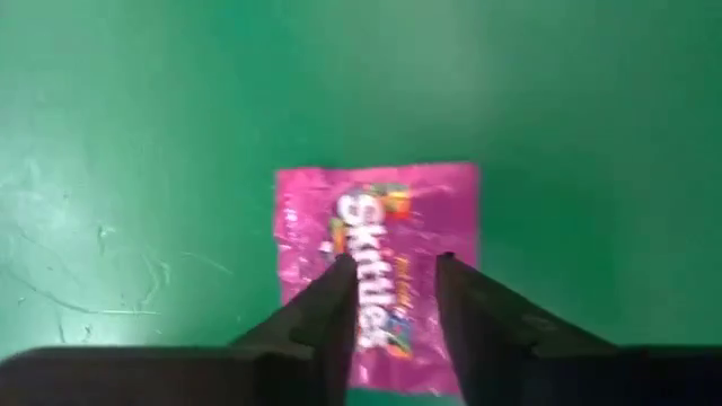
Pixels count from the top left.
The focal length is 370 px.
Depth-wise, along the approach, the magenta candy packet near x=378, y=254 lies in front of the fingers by 1.5 centimeters.
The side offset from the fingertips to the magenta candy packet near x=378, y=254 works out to 0.5 centimeters to the left.
